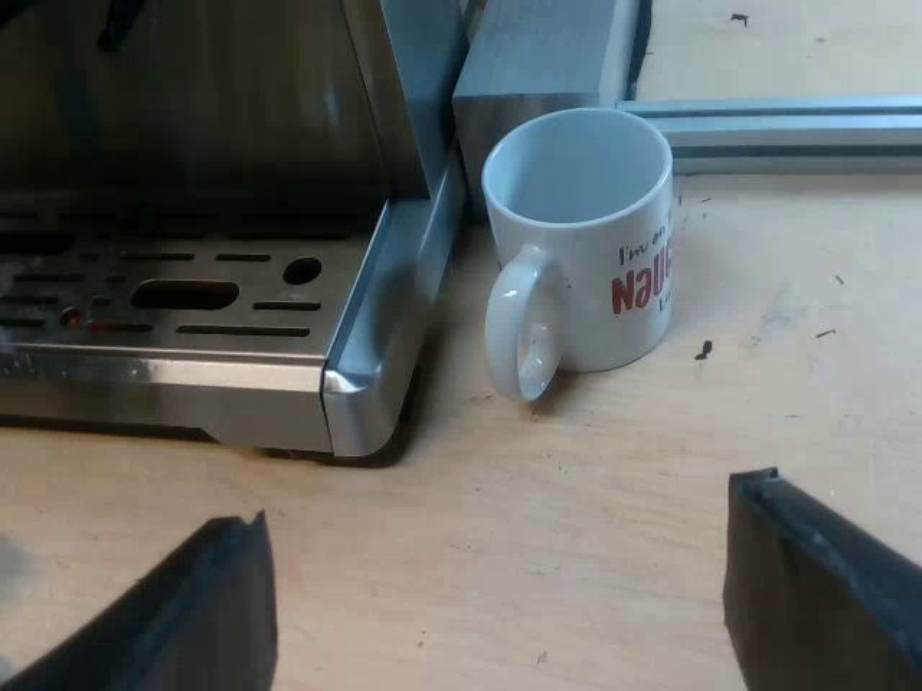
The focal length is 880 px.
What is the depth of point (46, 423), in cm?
46.3
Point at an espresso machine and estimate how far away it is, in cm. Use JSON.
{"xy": [235, 193], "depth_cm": 46.9}
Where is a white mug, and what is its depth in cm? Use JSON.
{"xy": [578, 180], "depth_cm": 42.3}
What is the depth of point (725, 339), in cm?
42.3
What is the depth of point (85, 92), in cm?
44.4
